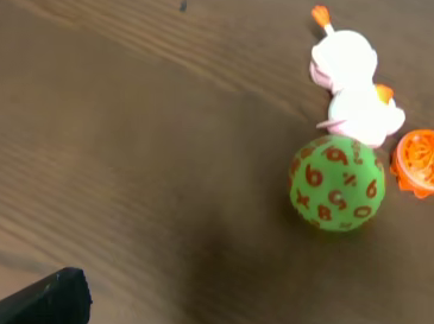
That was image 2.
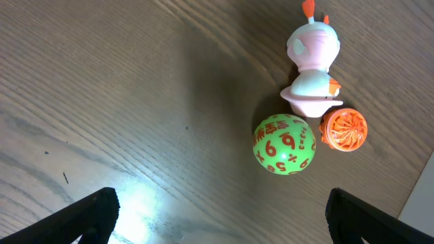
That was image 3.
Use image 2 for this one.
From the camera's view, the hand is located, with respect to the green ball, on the left.
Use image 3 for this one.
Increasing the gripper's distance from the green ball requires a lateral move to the left.
